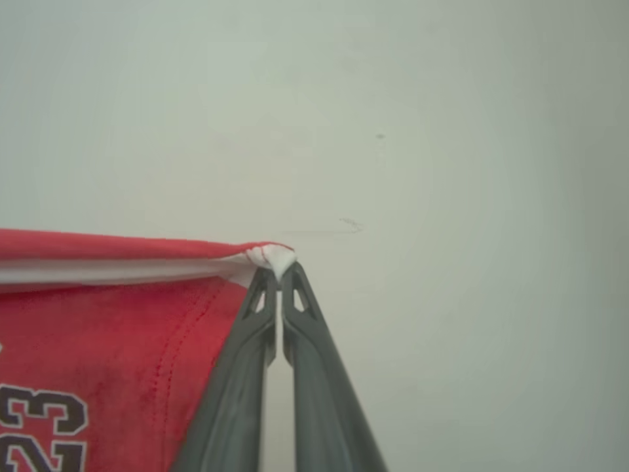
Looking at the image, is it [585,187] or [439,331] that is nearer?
[439,331]

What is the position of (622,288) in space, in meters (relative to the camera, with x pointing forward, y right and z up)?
(0.413, 0.392, -0.067)

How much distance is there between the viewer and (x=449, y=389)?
36.5 cm

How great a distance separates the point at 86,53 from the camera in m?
0.437

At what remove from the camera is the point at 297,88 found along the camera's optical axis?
466 mm

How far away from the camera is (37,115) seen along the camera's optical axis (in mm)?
415

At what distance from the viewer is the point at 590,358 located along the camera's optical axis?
0.380 metres

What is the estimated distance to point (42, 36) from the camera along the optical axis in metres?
0.439

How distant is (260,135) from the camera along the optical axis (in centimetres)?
45.1

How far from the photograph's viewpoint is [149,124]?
436 millimetres

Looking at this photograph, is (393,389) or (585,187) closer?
(393,389)

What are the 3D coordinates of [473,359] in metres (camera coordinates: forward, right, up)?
(0.379, 0.188, -0.147)

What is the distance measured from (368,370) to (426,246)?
0.170 metres

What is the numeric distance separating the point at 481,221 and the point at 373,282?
158mm

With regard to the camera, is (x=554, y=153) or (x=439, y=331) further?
(x=554, y=153)

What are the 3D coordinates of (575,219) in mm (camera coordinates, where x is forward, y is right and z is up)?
(429, 337, 20)

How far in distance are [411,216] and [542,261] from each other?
6.69 inches

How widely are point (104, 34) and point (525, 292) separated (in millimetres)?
667

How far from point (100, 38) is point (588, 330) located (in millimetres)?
755

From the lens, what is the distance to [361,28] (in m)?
0.493

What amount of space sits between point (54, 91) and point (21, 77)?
0.183 feet
